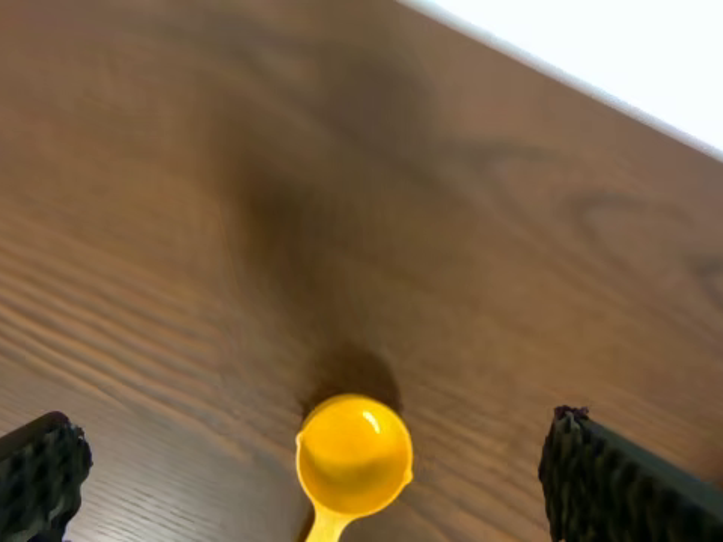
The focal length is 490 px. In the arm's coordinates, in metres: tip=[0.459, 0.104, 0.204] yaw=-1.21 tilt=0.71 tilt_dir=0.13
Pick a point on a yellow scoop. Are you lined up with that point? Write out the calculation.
Yellow scoop: at (353, 459)
Going straight down, the gripper lands at: (250, 404)
Offset right in the picture ≈ 0.062 m
Offset up in the picture ≈ -0.032 m
Picture right, in the arm's axes = (cos(yaw), sin(yaw)) = (cos(-1.21), sin(-1.21)) = (0.353, -0.936)
Picture up, in the arm's axes = (-sin(yaw), cos(yaw)) = (0.936, 0.353)
Move = offset right × picture right + offset up × picture up = 0.062 × (0.353, -0.936) + (-0.032) × (0.936, 0.353) = (-0.008, -0.069) m
Goal = tip + move = (0.459, 0.104) + (-0.008, -0.069) = (0.451, 0.035) m
Length of the move = √((-0.008)² + (-0.069)²) = 0.069 m
Lined up (within 0.02 m)? 0.069 ≥ 0.02, so no
